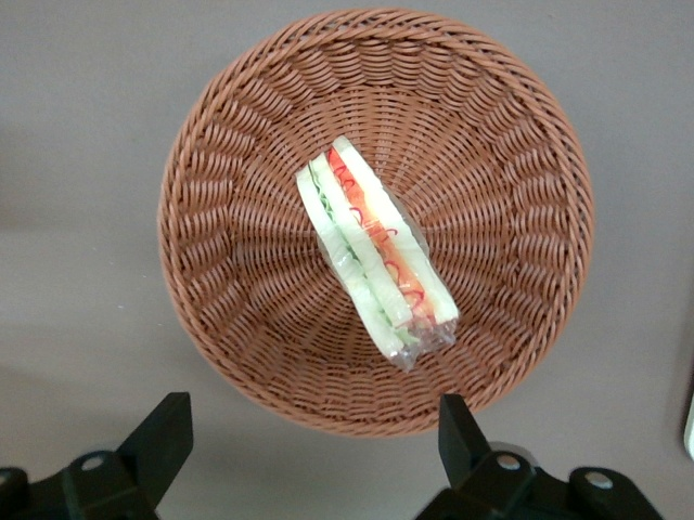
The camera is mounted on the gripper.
Question: L/R offset to the basket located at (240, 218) from the tips? (Unit: centimeters) A rough figure will do.
Answer: That's 7cm to the left.

Question: You're trying to reach the sandwich. Move left or right?
Answer: It's right for the sandwich.

Question: Distance the end effector must still advance to come level with the sandwich? (Unit: centimeters) A rough figure will do.
Answer: Roughly 9cm.

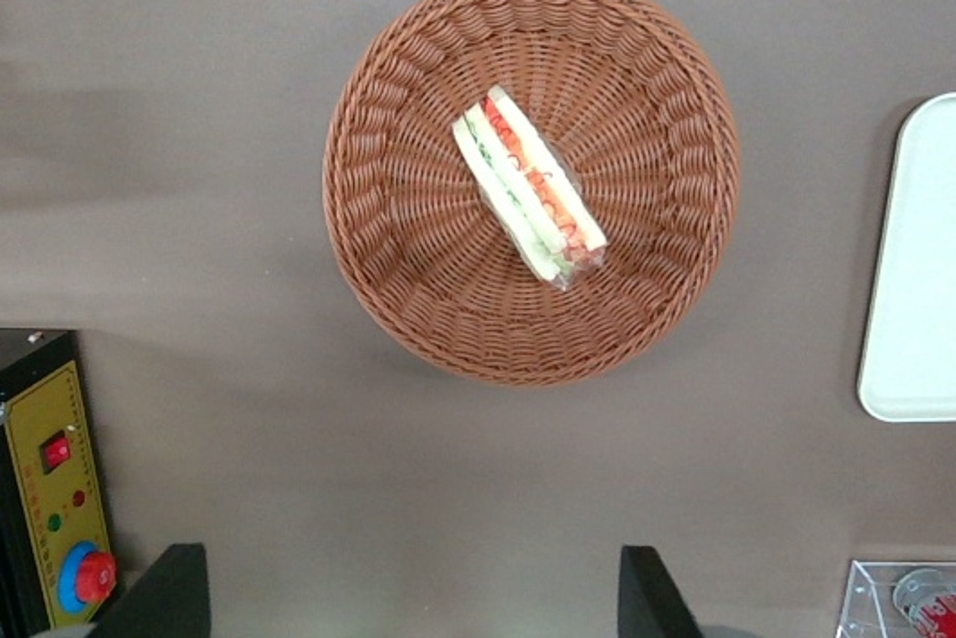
Question: L/R offset to the sandwich from the tips? (Unit: centimeters) A rough figure will do.
Answer: That's 5cm to the right.

Question: You're trying to reach the basket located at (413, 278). Move left or right?
Answer: It's left for the basket.

Question: Distance the end effector must still advance to come level with the sandwich? (Unit: centimeters) A rough figure will do.
Answer: Roughly 31cm.

